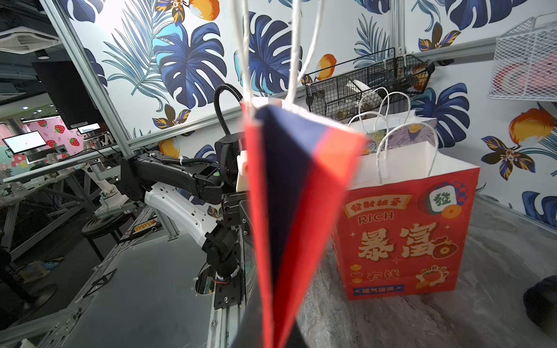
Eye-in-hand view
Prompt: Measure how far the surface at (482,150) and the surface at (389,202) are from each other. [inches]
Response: 20.3 in

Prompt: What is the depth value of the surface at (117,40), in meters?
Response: 0.583 m

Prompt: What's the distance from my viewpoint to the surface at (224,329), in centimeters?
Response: 44.5 cm

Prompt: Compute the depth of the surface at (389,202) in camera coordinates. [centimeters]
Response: 32.0 cm

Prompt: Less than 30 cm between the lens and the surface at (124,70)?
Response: No

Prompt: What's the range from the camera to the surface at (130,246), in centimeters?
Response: 83.7 cm

